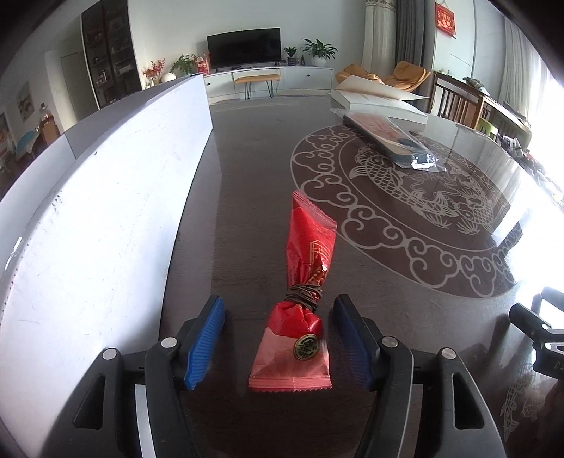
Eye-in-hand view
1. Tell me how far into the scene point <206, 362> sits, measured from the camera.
8.2 centimeters
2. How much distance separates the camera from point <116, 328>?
7.7 centimeters
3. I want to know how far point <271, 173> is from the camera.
22.0 centimeters
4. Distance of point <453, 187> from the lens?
20.8 centimeters
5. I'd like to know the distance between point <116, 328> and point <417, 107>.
285.5 centimeters
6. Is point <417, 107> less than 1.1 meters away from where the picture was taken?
no
